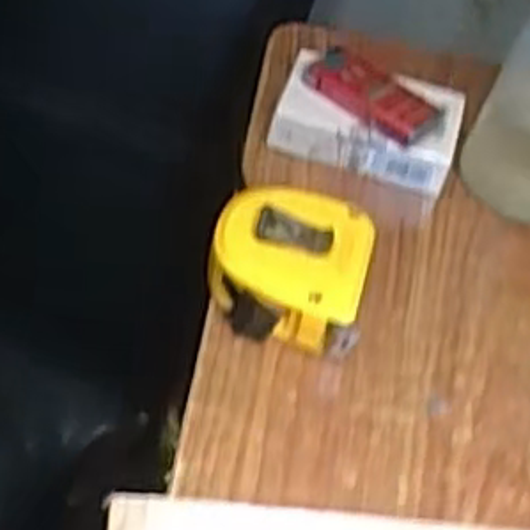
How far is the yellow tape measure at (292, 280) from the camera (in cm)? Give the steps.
Opposite edges: (207, 256), (373, 255)
Actual size ≈ 7.2 cm
Apparent size = sqrt((373 - 207)^2 + (256 - 255)^2) = 166 px
Focal length ≈ 1050 px
Depth = focal length * actual size / apparent size = 1050 * 7.2 / 166 = 45.5 cm
